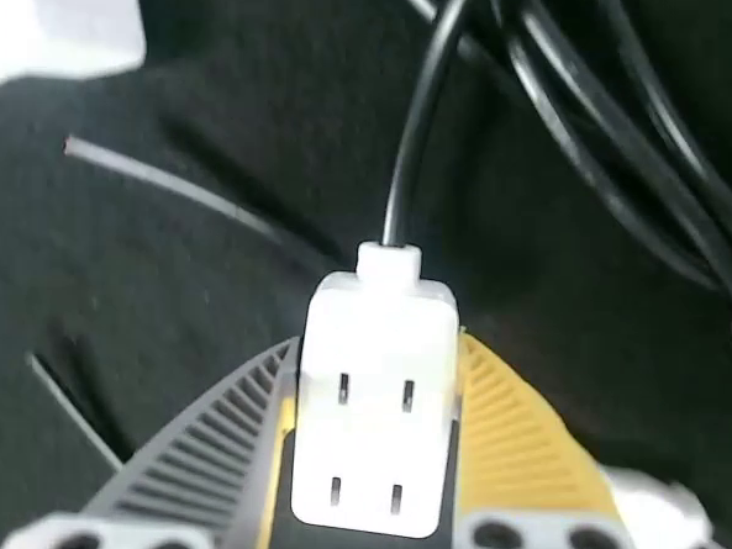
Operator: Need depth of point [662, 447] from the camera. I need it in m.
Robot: Estimated at 0.140 m.
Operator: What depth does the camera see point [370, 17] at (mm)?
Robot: About 115 mm from the camera.
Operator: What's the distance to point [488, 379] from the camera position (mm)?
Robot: Point [488, 379] sits about 106 mm away.
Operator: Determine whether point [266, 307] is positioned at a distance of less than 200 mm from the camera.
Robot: Yes.
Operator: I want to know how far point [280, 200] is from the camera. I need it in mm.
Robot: That's 129 mm.
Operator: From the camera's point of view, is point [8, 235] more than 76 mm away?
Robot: Yes.
